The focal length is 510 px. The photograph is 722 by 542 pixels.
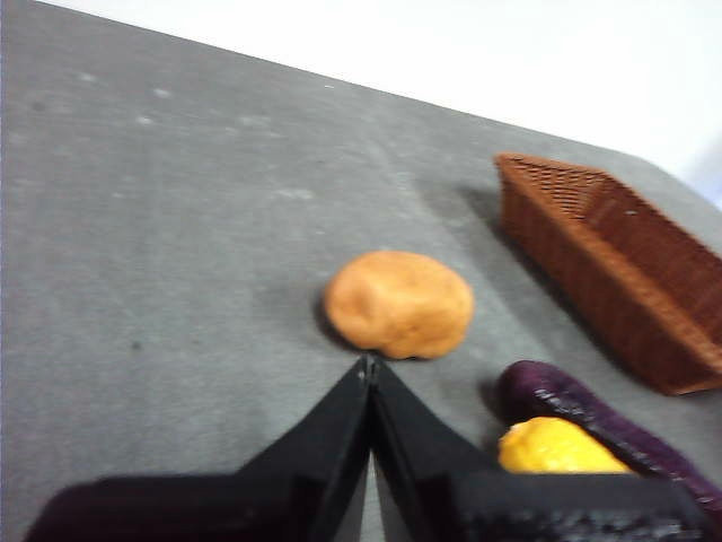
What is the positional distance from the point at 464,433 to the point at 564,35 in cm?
72.5

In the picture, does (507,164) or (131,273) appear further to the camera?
(507,164)

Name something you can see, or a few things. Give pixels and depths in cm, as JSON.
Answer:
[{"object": "potato", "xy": [399, 304], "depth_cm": 27.1}, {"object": "corn", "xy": [554, 445], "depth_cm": 24.6}]

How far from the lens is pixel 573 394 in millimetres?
286

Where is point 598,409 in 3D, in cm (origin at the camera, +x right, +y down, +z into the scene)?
(12.7, 7.6, 28.5)

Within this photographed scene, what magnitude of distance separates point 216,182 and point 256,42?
0.356 m

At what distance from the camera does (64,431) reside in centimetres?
20.6

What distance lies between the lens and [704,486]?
0.275m

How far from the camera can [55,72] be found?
0.451 meters

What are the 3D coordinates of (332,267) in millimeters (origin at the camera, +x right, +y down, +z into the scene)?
(-27, -3, 364)

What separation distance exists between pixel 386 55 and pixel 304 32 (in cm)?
12.3

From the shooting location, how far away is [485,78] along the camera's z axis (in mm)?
802

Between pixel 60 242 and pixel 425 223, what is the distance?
0.293 m

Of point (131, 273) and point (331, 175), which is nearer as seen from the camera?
point (131, 273)

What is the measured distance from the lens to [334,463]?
0.269 ft

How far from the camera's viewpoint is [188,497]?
5.5cm

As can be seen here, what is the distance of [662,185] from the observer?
925 millimetres

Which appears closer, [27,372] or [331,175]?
[27,372]
